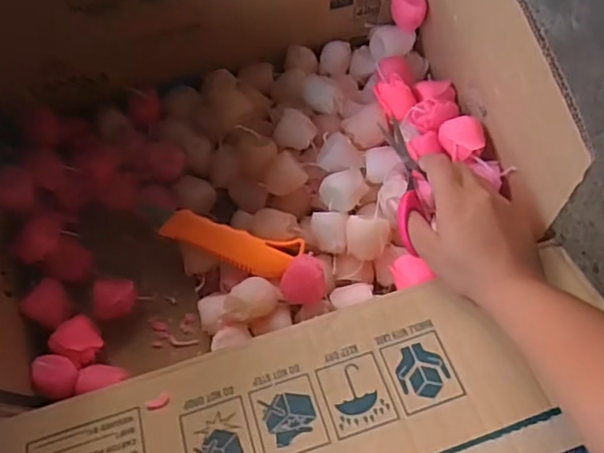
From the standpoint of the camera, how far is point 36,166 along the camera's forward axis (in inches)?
22.86

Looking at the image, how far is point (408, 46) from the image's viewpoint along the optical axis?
0.618m

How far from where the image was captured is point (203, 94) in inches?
25.69

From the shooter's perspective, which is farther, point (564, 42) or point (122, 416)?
point (564, 42)

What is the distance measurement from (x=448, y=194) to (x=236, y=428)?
22.9 cm

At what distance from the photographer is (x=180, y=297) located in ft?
1.921

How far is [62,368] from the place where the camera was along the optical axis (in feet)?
1.744

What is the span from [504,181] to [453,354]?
0.178 metres

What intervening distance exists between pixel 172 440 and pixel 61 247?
237 mm

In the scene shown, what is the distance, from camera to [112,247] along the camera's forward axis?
0.607m

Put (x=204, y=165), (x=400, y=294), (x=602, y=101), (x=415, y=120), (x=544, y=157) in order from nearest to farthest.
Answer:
(x=544, y=157), (x=400, y=294), (x=415, y=120), (x=204, y=165), (x=602, y=101)

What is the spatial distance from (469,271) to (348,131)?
209mm

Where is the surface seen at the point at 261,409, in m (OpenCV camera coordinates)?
(-0.028, 0.130, 0.430)

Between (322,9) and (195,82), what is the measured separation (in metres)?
0.156

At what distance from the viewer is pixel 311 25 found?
0.625m

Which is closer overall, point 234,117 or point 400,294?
point 400,294

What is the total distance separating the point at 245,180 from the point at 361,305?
19.3cm

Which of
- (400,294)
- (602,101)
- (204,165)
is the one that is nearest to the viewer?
(400,294)

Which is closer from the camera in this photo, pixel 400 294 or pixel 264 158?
pixel 400 294

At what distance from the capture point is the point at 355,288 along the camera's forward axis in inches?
21.52

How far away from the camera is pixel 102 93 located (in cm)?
61.9

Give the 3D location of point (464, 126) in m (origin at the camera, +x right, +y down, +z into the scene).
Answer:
(0.147, -0.091, 0.539)

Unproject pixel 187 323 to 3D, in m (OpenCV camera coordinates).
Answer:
(-0.108, 0.091, 0.574)
